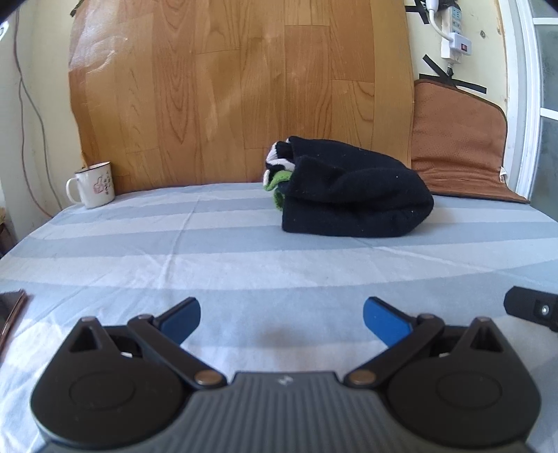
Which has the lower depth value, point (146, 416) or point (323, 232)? Point (146, 416)
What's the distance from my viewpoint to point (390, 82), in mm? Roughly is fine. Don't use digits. Four hundred eleven millimetres
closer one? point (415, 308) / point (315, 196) Point (415, 308)
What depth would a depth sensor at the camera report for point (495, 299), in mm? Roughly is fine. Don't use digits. One hundred seventy-one millimetres
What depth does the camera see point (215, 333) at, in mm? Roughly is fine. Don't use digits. One hundred sixty-five millimetres
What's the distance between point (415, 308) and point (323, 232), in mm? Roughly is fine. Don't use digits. One hundred thirty-two millimetres
